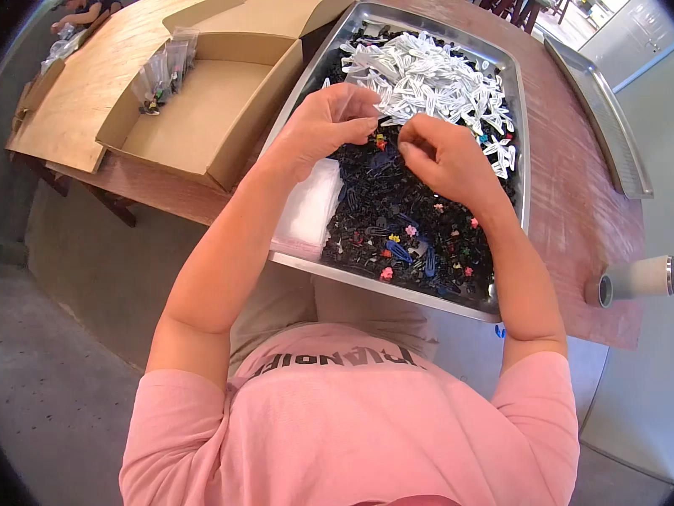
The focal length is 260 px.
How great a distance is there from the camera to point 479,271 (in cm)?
33.4

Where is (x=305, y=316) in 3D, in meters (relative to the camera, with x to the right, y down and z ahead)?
(-0.064, 0.127, 0.514)

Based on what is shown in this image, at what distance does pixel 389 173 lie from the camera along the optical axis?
1.121 feet

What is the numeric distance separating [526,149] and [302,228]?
0.386 meters

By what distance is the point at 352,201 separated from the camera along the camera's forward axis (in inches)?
13.38

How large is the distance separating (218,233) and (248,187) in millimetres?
54

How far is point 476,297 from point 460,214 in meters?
0.124

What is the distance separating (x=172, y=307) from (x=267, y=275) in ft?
0.892

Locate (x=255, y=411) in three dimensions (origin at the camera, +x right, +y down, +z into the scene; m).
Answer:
(-0.076, 0.143, 0.197)

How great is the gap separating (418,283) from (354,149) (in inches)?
8.00

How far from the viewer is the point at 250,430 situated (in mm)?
174

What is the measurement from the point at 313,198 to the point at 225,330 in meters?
0.197

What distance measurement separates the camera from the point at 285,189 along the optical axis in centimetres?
25.5

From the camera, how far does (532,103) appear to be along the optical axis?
388 millimetres

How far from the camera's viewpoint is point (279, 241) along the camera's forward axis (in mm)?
319

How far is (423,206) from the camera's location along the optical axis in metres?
0.338

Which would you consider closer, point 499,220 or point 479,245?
point 499,220

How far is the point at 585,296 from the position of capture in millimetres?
329

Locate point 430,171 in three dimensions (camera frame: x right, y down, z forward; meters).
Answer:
(0.094, -0.083, 0.243)

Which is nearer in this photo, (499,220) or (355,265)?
(499,220)
